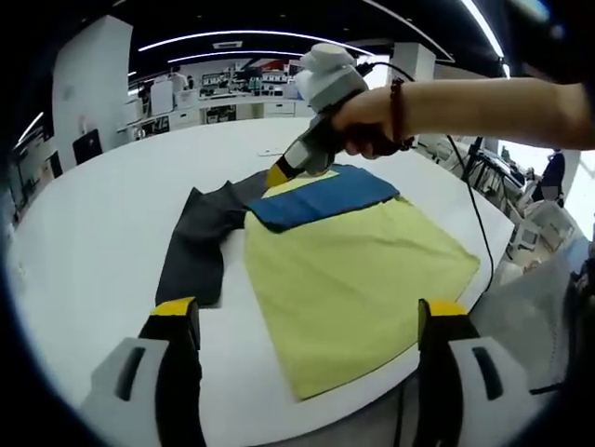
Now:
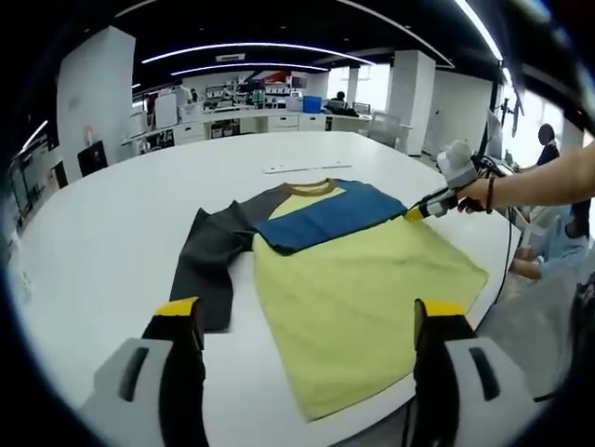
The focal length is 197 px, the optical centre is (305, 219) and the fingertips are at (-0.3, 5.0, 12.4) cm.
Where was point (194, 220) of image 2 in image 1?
[188, 199]
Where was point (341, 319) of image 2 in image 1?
[332, 297]
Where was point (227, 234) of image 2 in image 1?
[219, 212]
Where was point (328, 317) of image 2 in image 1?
[319, 294]
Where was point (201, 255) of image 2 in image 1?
[193, 232]
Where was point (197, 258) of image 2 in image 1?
[190, 235]
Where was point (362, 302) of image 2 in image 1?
[352, 280]
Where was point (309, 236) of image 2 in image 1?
[301, 214]
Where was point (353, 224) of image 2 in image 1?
[346, 205]
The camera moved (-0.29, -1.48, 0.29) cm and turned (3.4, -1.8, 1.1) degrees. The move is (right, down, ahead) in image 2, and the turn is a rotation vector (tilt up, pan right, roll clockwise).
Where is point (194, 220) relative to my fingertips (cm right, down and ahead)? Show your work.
In image 1: (188, 199)
Lens distortion: too large to triangulate
Depth by eye ≈ 30.3 cm
Right of the camera ≈ -19.3 cm
Down from the camera ≈ 0.1 cm
Offset = (right, down, depth) − fingertips = (-19.3, 0.1, 30.3) − (-0.3, 5.0, 12.4) = (-19.0, -4.9, 17.9) cm
If I closed now, would that point be between the fingertips? no
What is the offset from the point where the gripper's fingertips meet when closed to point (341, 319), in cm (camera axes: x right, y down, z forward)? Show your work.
In image 1: (332, 297)
Lens distortion: small
Without the rotation = (332, 297) rotated by (-3.4, 1.8, -1.1) degrees = (341, 311)
Shift in y = 311 − 319 = -8 px, too small to triangulate
Depth by eye ≈ 20.1 cm
Right of the camera ≈ 4.1 cm
Down from the camera ≈ 11.4 cm
Offset = (right, down, depth) − fingertips = (4.1, 11.4, 20.1) − (-0.3, 5.0, 12.4) = (4.4, 6.4, 7.7) cm
If I closed now, would that point be between the fingertips? no
